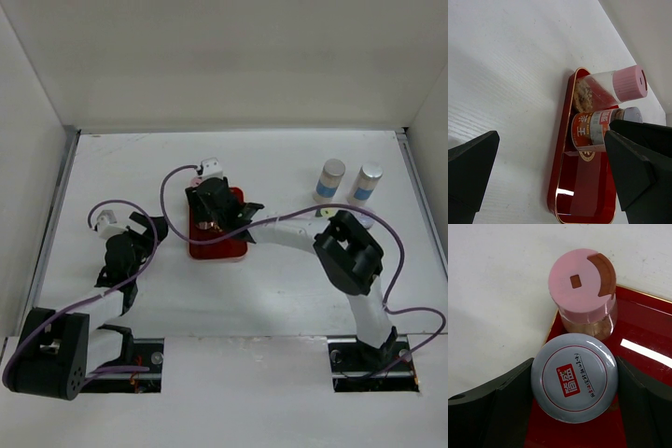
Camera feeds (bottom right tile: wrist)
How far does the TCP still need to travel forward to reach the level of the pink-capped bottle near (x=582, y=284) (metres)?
Roughly 0.024 m ahead of the tips.

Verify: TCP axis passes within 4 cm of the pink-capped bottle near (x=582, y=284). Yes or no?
No.

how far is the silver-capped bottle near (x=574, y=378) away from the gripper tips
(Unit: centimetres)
3.1 cm.

